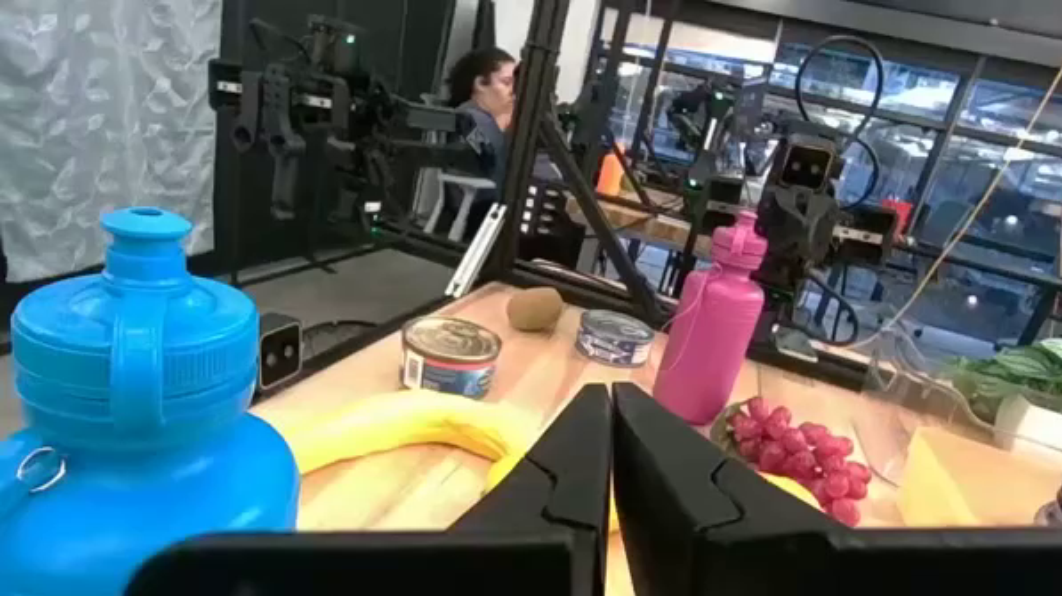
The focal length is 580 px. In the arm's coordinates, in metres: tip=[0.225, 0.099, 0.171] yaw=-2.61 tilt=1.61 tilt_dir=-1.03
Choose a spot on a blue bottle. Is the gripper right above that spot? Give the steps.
Blue bottle: pixel (144, 465)
Where the gripper would land: below the picture
Offset right in the picture ≈ -0.105 m
Offset up in the picture ≈ 0.021 m
Picture right, in the arm's axes = (cos(yaw), sin(yaw)) = (cos(-2.61), sin(-2.61)) = (-0.862, -0.507)
Picture up, in the arm's axes = (-sin(yaw), cos(yaw)) = (0.507, -0.862)
Move = offset right · picture right + offset up · picture up = -0.105 · (-0.862, -0.507) + 0.021 · (0.507, -0.862) = (0.101, 0.035) m
New position = tip + move = (0.225, 0.099) + (0.101, 0.035) = (0.326, 0.134) m
Distance to move = √(0.101² + 0.035²) = 0.107 m
Lined up (within 0.02 m)? 0.107 ≥ 0.02, so no
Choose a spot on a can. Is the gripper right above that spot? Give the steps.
Can: pixel (452, 347)
Where the gripper would land: below the picture
Offset right in the picture ≈ -0.080 m
Offset up in the picture ≈ 0.351 m
Picture right, in the arm's axes = (cos(yaw), sin(yaw)) = (cos(-2.61), sin(-2.61)) = (-0.862, -0.507)
Picture up, in the arm's axes = (-sin(yaw), cos(yaw)) = (0.507, -0.862)
Move = offset right · picture right + offset up · picture up = -0.080 · (-0.862, -0.507) + 0.351 · (0.507, -0.862) = (0.247, -0.262) m
New position = tip + move = (0.225, 0.099) + (0.247, -0.262) = (0.472, -0.163) m
Distance to move = √(0.247² + (-0.262)²) = 0.360 m
Lined up (within 0.02 m)? 0.360 ≥ 0.02, so no
